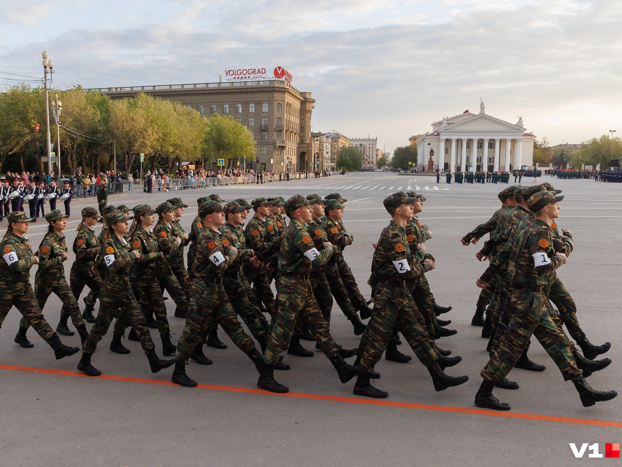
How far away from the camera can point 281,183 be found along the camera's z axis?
223ft

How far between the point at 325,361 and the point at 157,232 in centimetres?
287

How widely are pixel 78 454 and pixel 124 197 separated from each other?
33.3m

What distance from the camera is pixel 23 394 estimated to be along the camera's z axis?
541 centimetres

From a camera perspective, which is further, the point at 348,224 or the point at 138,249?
the point at 348,224

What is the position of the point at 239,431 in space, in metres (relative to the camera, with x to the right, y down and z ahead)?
(-0.62, 1.71, 4.65)

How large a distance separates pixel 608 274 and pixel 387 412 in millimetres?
8100

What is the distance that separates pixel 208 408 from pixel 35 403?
5.58 ft

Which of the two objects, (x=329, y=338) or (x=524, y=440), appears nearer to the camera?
(x=524, y=440)

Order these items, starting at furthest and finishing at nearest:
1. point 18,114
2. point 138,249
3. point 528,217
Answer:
point 18,114 > point 138,249 > point 528,217

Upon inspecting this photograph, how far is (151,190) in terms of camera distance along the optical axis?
1643 inches

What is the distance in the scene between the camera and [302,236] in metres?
5.40

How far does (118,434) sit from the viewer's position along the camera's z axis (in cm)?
460

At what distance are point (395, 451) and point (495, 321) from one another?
2.85 meters

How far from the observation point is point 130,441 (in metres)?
4.48

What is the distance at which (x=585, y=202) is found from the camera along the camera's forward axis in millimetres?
32332

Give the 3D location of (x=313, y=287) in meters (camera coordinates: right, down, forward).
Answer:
(0.03, 0.66, 6.60)

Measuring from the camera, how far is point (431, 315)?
6712 mm

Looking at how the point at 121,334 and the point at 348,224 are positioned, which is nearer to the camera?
the point at 121,334

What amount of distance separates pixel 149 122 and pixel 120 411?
4949cm

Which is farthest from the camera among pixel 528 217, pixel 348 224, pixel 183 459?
pixel 348 224

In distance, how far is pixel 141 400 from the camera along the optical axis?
529 centimetres

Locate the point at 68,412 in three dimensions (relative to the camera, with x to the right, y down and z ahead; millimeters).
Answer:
(-2272, 1673, 5032)
